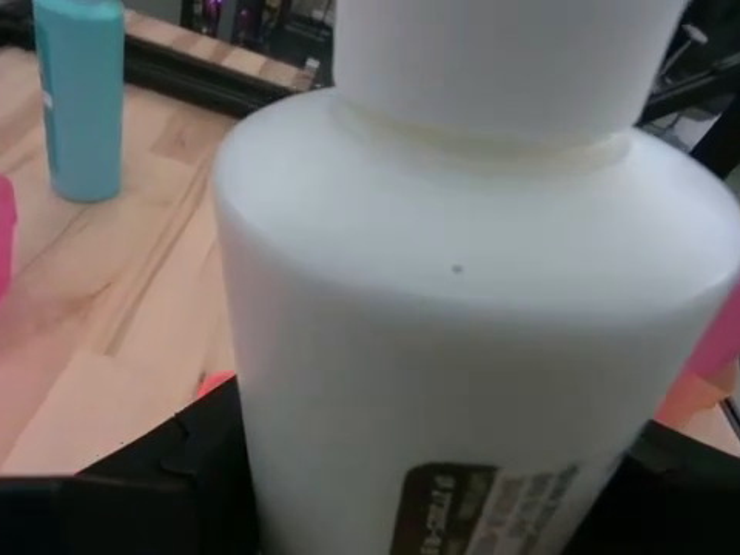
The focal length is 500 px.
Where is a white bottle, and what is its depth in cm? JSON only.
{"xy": [484, 248], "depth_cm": 4.0}
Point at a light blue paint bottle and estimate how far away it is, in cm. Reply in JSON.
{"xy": [79, 28], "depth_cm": 29.1}
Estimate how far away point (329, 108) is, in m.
0.054
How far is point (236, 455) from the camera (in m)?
0.067
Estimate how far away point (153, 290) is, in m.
0.334
